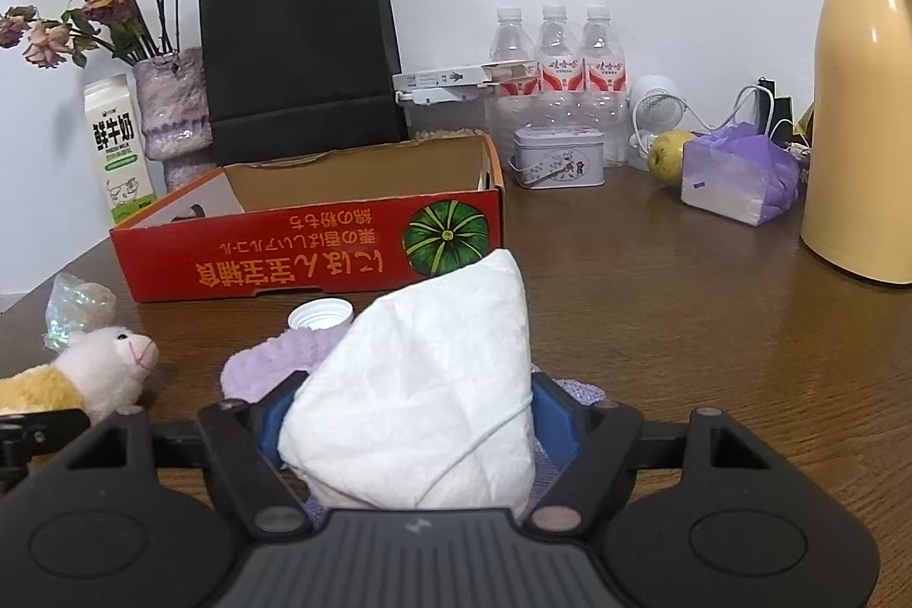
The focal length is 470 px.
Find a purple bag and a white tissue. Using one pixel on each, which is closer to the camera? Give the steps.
Purple bag: at (737, 174), depth ≈ 37.7 cm
White tissue: at (417, 414), depth ≈ 11.0 cm
Comparison: 11.0 < 37.7
Closer: white tissue
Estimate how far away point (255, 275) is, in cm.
34.6
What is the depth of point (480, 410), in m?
0.12
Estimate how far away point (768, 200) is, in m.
0.36
